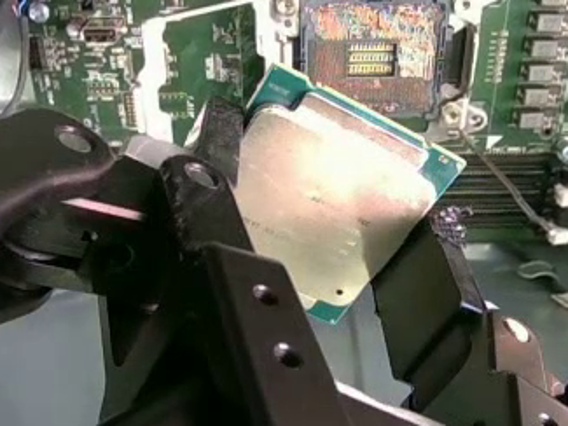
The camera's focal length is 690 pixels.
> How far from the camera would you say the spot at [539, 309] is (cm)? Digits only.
29.6
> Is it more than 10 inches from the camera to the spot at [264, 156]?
No.
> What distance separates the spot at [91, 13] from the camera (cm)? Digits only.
27.8
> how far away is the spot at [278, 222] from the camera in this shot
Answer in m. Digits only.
0.157
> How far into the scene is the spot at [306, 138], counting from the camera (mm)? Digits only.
148
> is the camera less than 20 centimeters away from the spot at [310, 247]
Yes.
